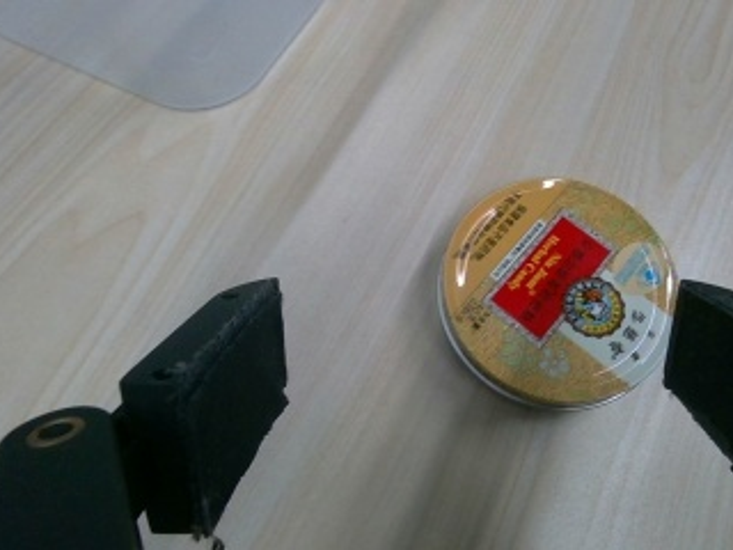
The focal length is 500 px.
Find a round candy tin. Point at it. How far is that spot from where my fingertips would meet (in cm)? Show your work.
Where the fingertips would meet: pixel (478, 303), depth: about 11.2 cm
Round candy tin: pixel (560, 273), depth: about 14.5 cm
Ahead = object depth - fingertip depth = 14.5 - 11.2 = 3.3 cm
Right of the fingertips: about 2.7 cm
Down from the fingertips: about -0.7 cm
Total distance = sqrt(ahead^2 + right^2 + down^2) = sqrt(3.3^2 + 2.7^2 + (-0.7)^2) = 4.3 cm
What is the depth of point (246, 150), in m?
0.185
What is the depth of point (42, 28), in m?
0.203
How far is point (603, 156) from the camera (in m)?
0.189
